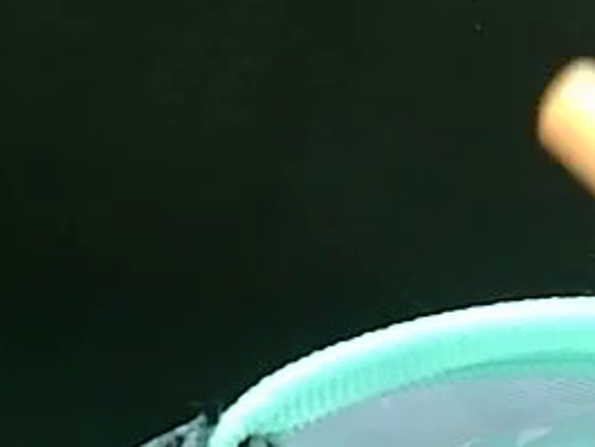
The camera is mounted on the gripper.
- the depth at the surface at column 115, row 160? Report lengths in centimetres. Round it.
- I'd estimate 35 centimetres.
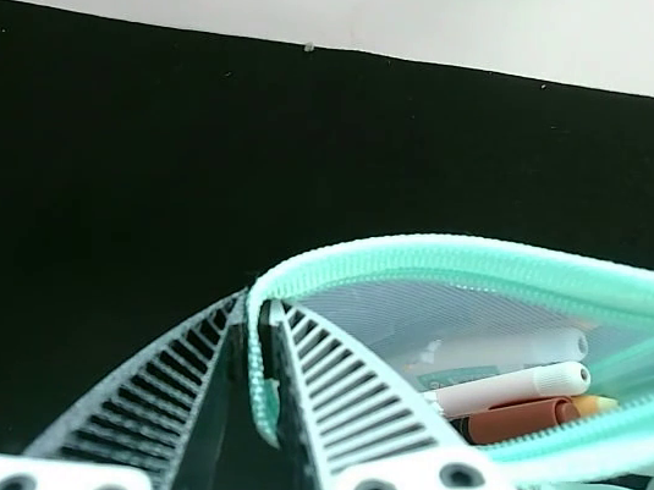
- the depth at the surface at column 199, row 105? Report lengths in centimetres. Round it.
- I'd estimate 35 centimetres.
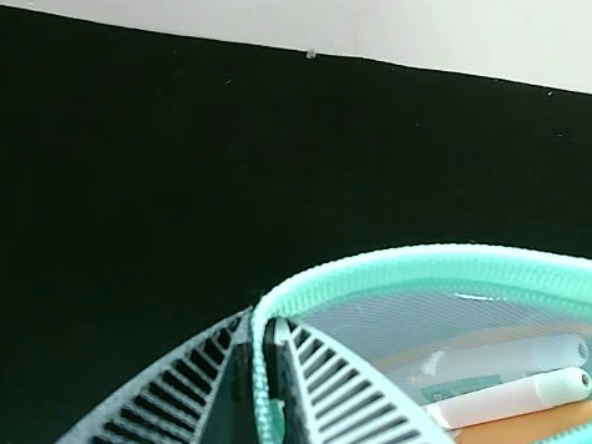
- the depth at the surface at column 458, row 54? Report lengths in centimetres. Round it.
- I'd estimate 36 centimetres.
